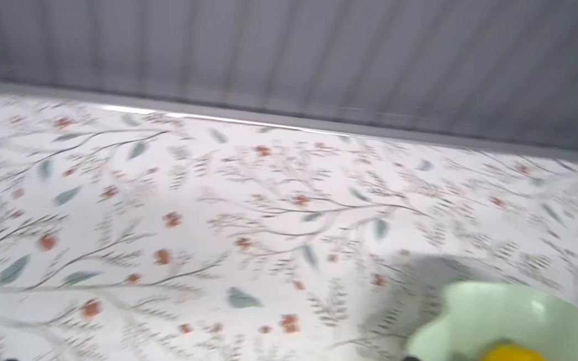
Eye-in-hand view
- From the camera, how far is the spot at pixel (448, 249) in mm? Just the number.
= 458
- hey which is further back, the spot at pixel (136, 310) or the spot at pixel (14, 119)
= spot at pixel (14, 119)
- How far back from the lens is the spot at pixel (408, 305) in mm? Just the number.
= 395
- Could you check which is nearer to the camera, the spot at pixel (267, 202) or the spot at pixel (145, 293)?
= spot at pixel (145, 293)
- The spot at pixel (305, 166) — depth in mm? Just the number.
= 464
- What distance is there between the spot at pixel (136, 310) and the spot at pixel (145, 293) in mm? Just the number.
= 15
